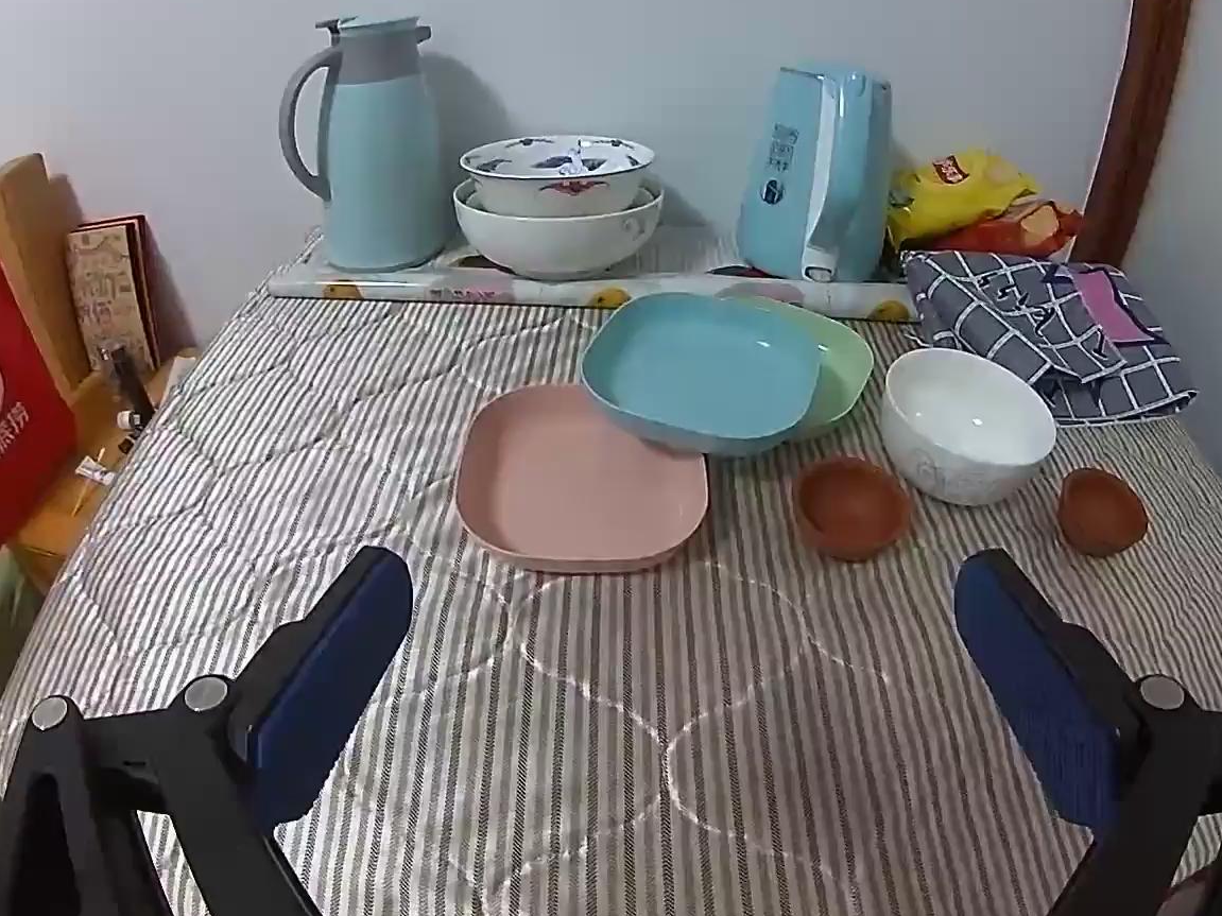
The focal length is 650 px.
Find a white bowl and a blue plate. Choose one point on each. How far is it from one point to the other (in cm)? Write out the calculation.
White bowl: at (969, 432), depth ≈ 42.6 cm
Blue plate: at (704, 374), depth ≈ 42.8 cm
Offset across the image ≈ 19.1 cm
Depth offset = 42.8 - 42.6 = 0.2 cm
Distance = sqrt(offset across the image^2 + depth offset^2) = sqrt(19.1^2 + 0.2^2) = 19.1 cm
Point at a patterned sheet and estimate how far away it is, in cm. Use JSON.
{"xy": [739, 777], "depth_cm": 24.9}
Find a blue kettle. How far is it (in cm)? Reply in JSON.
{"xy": [810, 221], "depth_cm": 55.3}
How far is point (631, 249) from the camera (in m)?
0.558
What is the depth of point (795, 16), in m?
0.594
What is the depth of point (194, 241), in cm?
65.5
